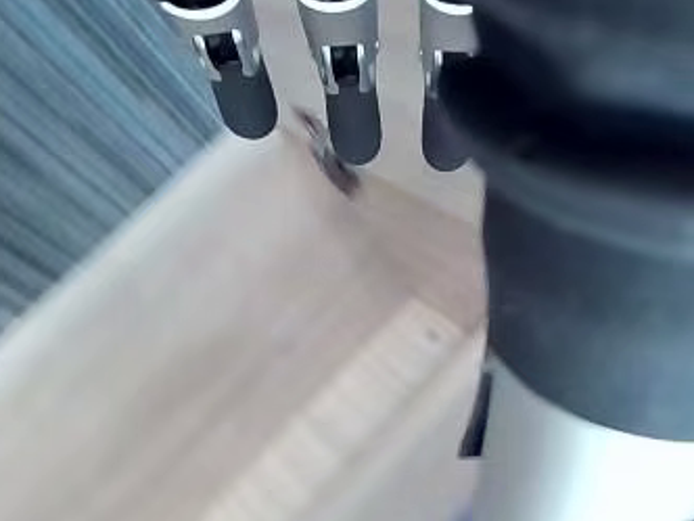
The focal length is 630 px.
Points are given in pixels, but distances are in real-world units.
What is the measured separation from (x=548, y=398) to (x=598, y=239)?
2.6 cm

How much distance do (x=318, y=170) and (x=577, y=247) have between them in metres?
0.643

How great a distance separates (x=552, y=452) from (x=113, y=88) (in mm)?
646

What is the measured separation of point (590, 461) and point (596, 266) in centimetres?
3.2

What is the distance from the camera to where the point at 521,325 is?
7.5cm

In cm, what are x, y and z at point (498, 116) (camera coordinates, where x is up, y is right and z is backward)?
(1.5, 1.6, -6.3)

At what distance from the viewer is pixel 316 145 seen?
626 millimetres

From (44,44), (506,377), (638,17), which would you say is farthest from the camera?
(44,44)

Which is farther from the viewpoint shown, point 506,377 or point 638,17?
point 506,377

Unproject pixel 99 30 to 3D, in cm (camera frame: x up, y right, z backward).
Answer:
(21.2, -22.5, -62.1)

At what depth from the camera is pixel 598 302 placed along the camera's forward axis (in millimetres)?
66

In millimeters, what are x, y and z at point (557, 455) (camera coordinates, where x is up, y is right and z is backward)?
(-26, 28, -82)

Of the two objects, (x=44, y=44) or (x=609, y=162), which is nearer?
(x=609, y=162)

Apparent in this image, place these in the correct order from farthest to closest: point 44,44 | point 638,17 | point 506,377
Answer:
point 44,44
point 506,377
point 638,17

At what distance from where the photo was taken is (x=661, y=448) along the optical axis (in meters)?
0.075

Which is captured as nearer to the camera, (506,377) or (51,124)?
(506,377)

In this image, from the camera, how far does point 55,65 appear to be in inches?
24.13

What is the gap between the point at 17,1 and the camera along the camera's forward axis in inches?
22.82

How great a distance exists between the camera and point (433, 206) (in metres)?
0.498

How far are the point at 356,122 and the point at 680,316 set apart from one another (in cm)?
14.1

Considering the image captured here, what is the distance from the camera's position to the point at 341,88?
17.8 centimetres

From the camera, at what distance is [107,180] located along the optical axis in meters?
0.674

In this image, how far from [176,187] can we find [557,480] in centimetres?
64.0
